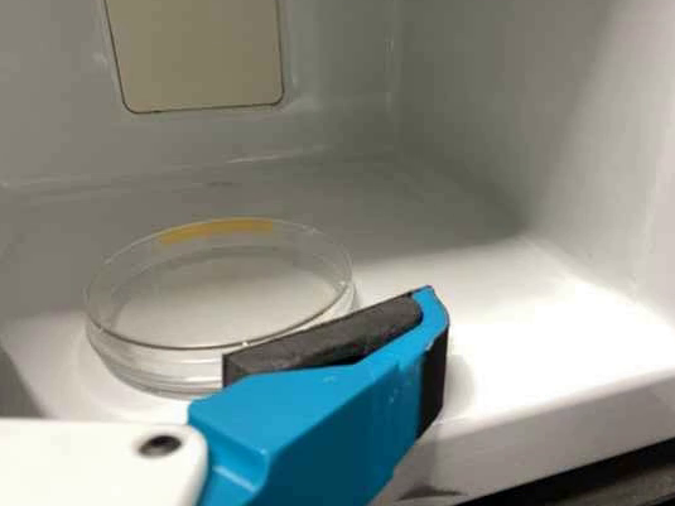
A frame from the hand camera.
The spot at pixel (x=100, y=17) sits 35 centimeters from the camera.
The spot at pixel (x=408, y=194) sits 36 centimeters from the camera.
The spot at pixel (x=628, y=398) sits 19 centimeters from the camera.
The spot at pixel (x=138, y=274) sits 25 centimeters from the camera.
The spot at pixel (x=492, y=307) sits 23 centimeters from the camera.
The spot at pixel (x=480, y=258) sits 28 centimeters from the camera.
